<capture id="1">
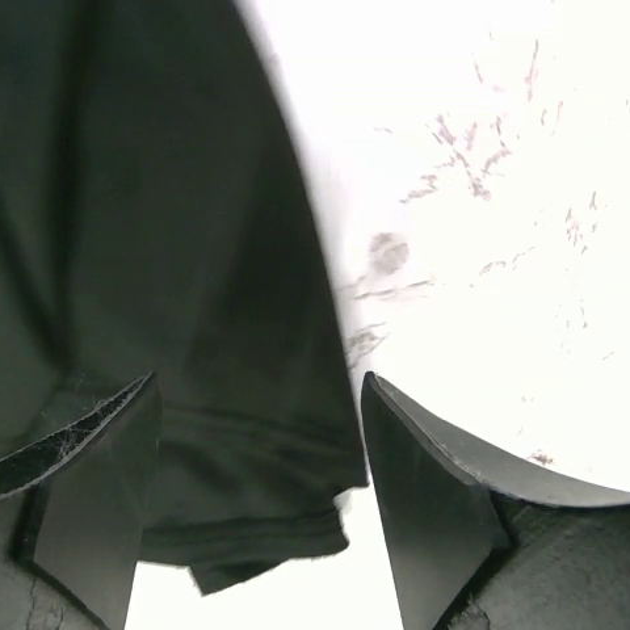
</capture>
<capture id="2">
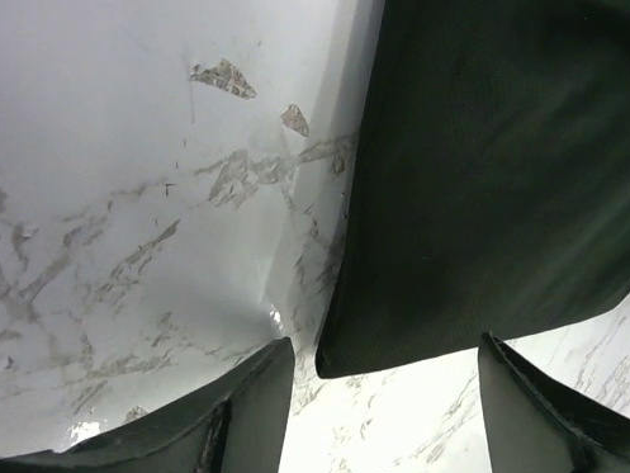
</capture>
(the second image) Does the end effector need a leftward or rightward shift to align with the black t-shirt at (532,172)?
right
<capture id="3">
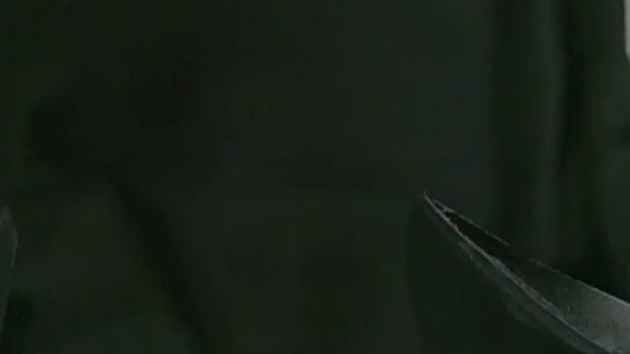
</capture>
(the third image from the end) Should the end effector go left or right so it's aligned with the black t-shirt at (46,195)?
left
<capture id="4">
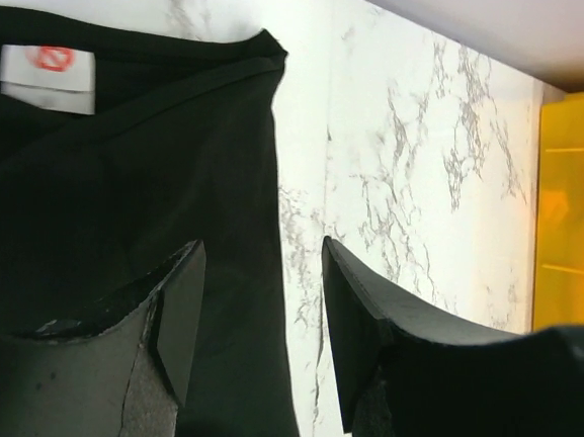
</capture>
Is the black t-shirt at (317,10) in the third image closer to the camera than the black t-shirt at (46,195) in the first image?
no
